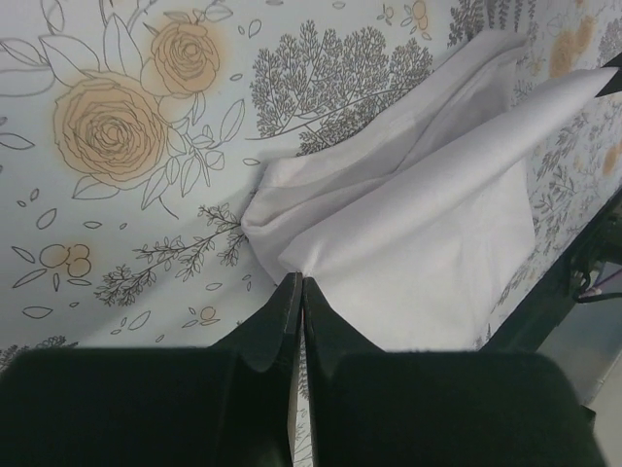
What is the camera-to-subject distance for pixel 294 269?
0.564 feet

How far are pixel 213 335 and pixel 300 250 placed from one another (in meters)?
0.065

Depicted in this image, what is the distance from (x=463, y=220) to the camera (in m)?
0.271

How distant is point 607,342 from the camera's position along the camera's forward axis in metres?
0.759

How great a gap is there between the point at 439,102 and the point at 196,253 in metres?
0.177

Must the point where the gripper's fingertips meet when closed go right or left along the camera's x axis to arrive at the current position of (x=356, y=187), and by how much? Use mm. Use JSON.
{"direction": "right", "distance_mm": 31}

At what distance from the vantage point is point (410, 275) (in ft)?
0.802

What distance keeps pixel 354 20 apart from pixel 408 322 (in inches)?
7.15

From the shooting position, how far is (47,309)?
0.473 feet

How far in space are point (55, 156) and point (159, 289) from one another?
67mm

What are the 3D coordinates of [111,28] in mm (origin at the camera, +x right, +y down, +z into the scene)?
(-67, -73, 132)

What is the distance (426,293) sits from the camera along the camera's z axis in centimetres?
25.7

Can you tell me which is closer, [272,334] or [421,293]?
[272,334]

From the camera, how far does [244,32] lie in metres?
0.160

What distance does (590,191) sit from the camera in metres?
0.458

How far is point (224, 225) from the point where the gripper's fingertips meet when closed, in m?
0.052

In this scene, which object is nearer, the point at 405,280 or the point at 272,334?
the point at 272,334

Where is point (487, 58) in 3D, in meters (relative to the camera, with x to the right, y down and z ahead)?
(0.124, -0.120, 0.254)

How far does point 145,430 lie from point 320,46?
0.188 metres

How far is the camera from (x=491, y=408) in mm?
30

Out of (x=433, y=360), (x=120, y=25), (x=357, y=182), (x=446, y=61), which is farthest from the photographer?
(x=446, y=61)

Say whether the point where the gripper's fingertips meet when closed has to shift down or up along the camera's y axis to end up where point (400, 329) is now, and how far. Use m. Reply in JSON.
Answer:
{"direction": "down", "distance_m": 0.042}

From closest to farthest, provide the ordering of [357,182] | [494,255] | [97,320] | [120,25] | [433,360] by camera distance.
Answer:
[433,360] → [120,25] → [97,320] → [357,182] → [494,255]

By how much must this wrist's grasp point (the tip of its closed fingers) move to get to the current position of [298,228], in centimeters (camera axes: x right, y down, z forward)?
(-0.1, -2.2, 4.3)

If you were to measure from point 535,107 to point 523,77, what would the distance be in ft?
0.397

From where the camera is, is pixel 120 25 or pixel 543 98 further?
pixel 543 98

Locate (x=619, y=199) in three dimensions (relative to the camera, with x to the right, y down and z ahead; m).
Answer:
(0.441, -0.052, 0.524)
